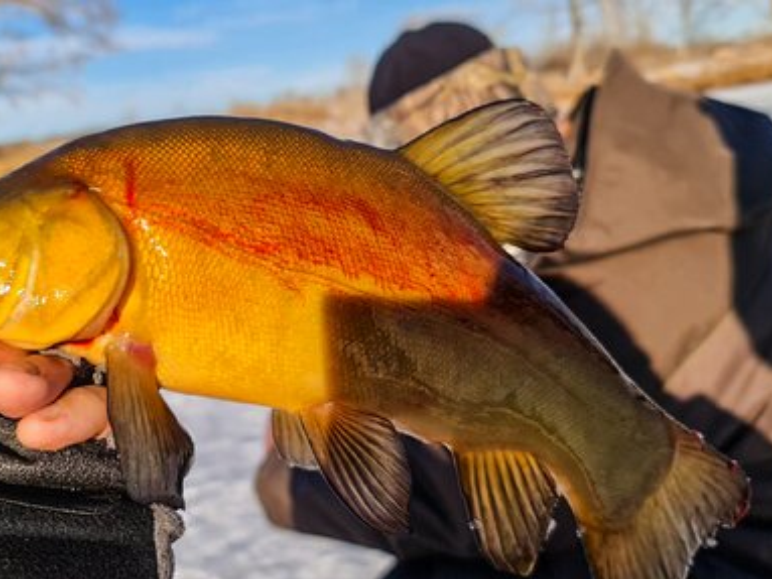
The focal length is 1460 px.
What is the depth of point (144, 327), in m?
0.992
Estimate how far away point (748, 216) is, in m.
1.755
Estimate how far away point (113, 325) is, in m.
0.998
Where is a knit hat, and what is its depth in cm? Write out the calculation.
Location: (422, 59)
Edges: (367, 91), (474, 29)
Span in pixels = sqrt((474 - 367)^2 + (91 - 29)^2) = 124 px
True span: about 20.0 cm
Depth = focal length * true span / span in pixels = 1460 * 20.0 / 124 = 235.5 cm
